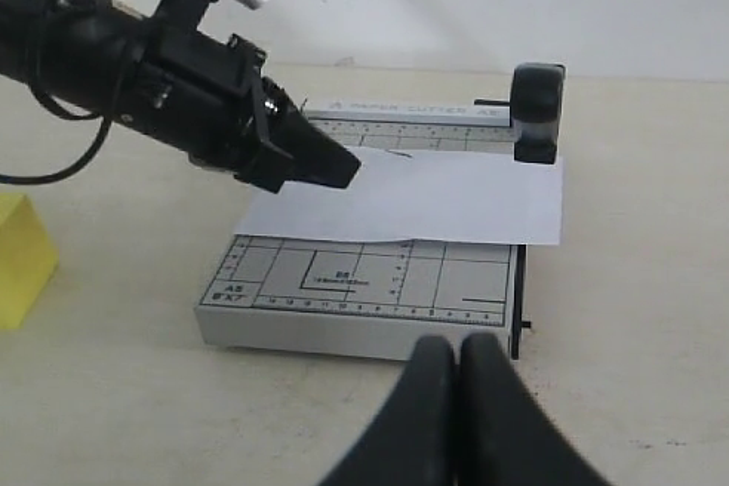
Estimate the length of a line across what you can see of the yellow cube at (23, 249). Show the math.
Real span ≈ 7.7 cm
Endpoints: (23, 196), (23, 320)
Apparent span = 320 - 196 = 124 px
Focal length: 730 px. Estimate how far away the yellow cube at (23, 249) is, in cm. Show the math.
Distance from the camera = focal length * real span / apparent span = 730 * 7.7 / 124 = 45.3 cm
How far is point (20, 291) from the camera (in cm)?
45.4
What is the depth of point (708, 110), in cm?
62.8
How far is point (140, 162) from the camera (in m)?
0.593
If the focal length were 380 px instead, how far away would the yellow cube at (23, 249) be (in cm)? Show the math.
Distance from the camera = focal length * real span / apparent span = 380 * 7.7 / 124 = 23.6 cm
